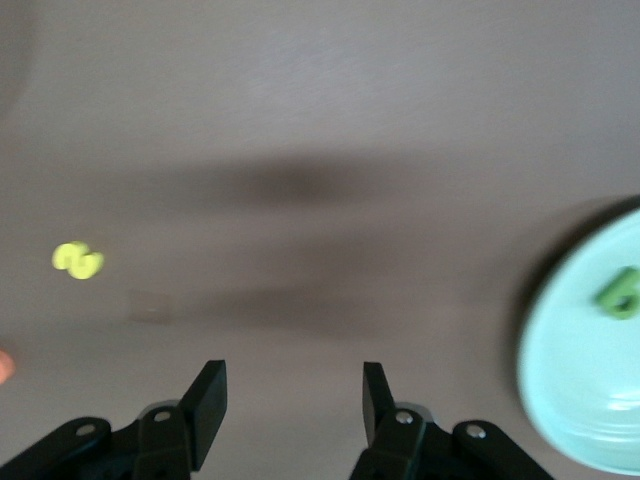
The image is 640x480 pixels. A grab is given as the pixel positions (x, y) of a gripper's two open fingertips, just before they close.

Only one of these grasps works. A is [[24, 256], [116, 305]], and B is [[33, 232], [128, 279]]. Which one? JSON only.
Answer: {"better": "B", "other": "misses"}

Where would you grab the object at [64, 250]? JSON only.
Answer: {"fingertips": [[67, 283], [94, 234]]}

